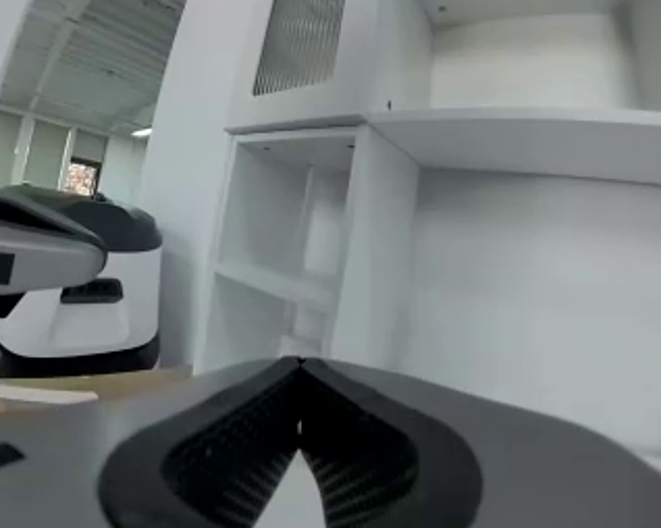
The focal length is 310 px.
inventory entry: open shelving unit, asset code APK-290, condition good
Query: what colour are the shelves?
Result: white
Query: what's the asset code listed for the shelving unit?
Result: the asset code is APK-290.
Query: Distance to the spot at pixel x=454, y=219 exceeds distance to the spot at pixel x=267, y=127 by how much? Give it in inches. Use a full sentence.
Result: Along the optical axis, the spot at pixel x=454, y=219 is offset behind the spot at pixel x=267, y=127 by 3.1 inches.
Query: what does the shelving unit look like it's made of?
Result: it looks like painted or laminated wood board.
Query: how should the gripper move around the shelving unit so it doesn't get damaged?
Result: move slowly and keep the jaws clear of the shelf edges and panels so nothing gets knocked or scratched.
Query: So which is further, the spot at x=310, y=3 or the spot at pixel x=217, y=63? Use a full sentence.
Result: Of the two, the spot at x=310, y=3 and the spot at pixel x=217, y=63, the farther is the spot at pixel x=217, y=63.
